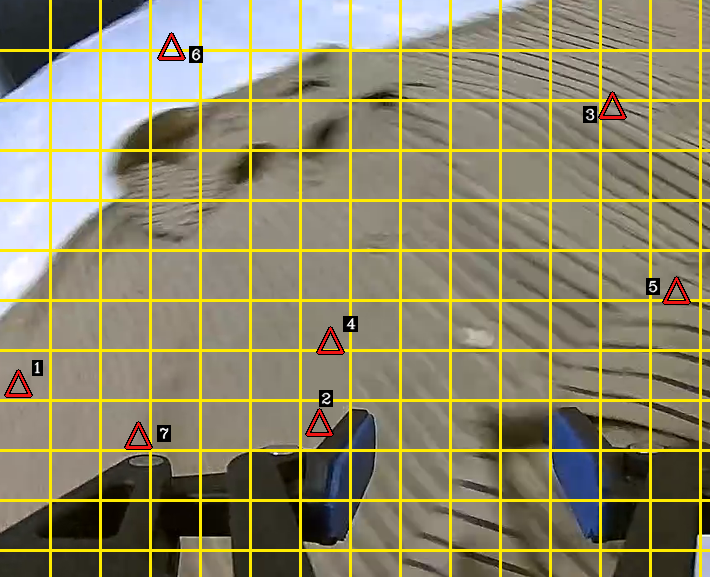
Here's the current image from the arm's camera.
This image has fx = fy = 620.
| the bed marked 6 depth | 0.95 m |
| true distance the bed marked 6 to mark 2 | 0.86 m |
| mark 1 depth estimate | 0.42 m |
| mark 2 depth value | 0.28 m |
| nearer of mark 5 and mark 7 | mark 5 |
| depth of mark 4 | 0.32 m |
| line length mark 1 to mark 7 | 0.16 m |
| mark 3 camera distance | 0.37 m |
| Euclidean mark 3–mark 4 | 0.24 m |
